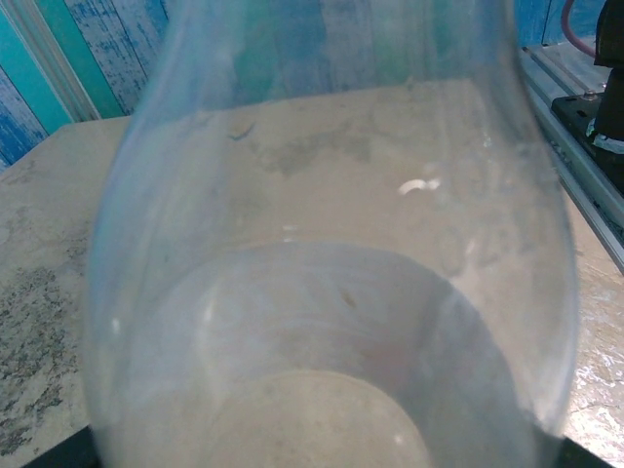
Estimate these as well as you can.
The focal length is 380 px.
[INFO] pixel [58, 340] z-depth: 29.0 centimeters
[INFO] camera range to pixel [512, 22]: 55.2 centimeters
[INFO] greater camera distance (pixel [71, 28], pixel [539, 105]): pixel [71, 28]
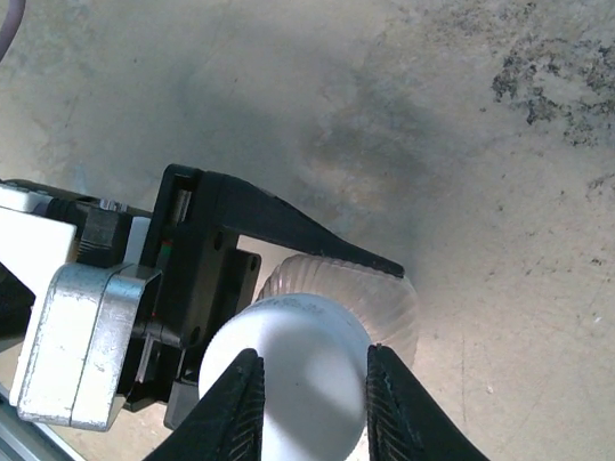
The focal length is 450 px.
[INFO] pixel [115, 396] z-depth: 12.2 centimeters
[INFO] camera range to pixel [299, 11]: 32.8 centimeters
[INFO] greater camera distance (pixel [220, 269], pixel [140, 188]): pixel [140, 188]
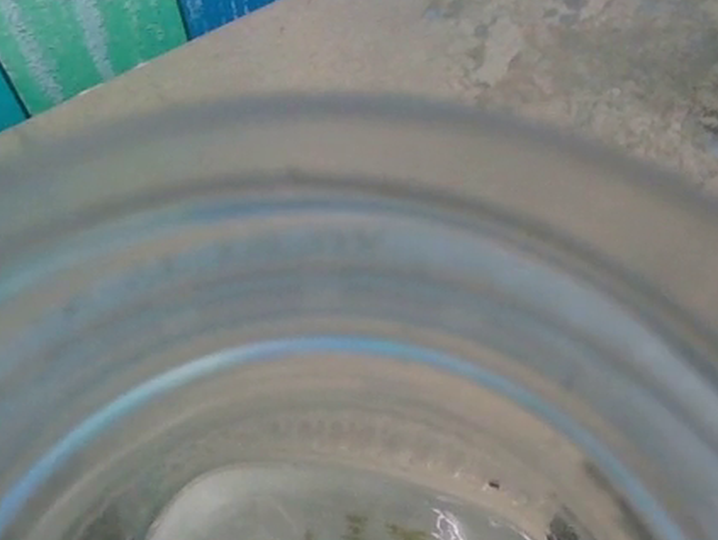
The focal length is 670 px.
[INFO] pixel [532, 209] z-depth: 27.5 centimeters
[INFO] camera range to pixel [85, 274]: 25.9 centimeters
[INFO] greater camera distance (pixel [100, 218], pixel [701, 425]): pixel [100, 218]
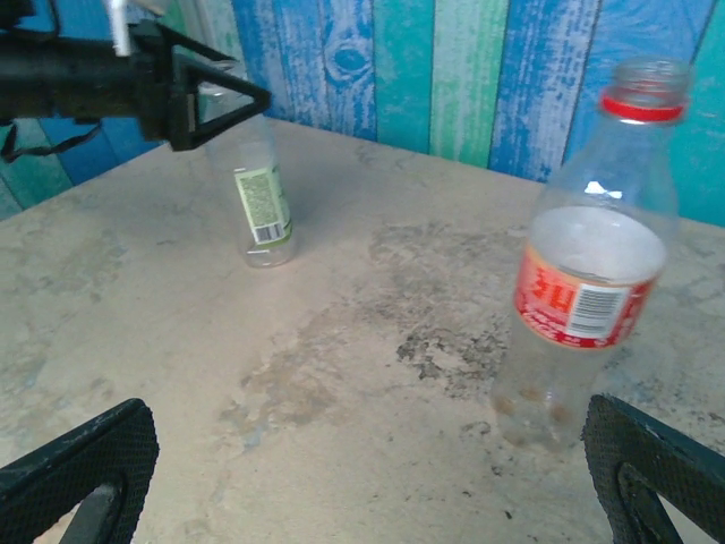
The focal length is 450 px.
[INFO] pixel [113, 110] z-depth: 33.1 centimeters
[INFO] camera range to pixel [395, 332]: 39.4 centimeters
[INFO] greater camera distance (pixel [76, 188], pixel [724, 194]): pixel [76, 188]
